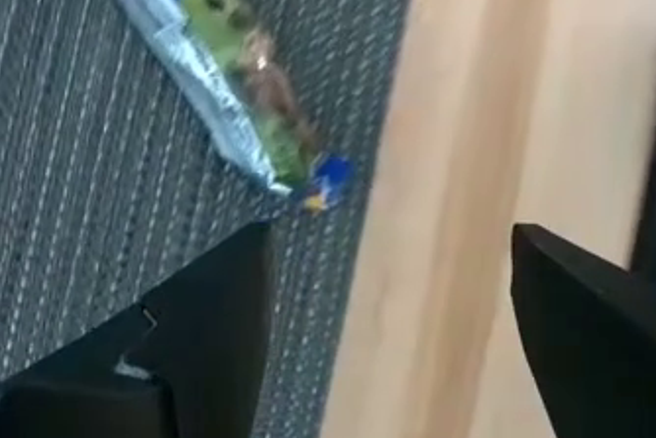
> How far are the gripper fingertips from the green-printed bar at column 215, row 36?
Approx. 115 millimeters
